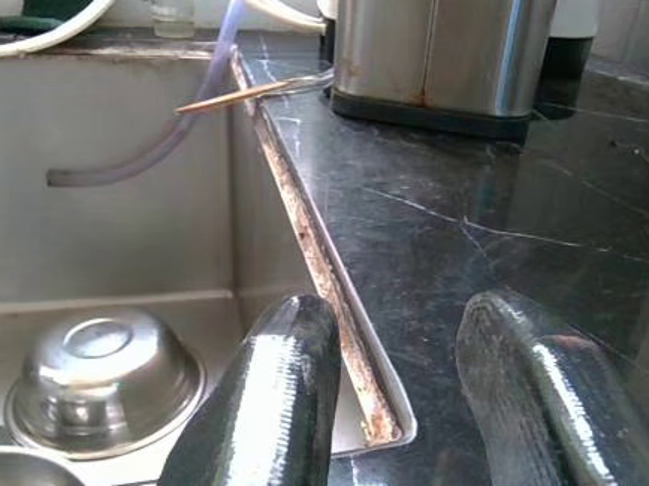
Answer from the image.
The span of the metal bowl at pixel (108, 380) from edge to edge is 14.2cm.
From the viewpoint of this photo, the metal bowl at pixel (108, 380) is 43.6cm away.
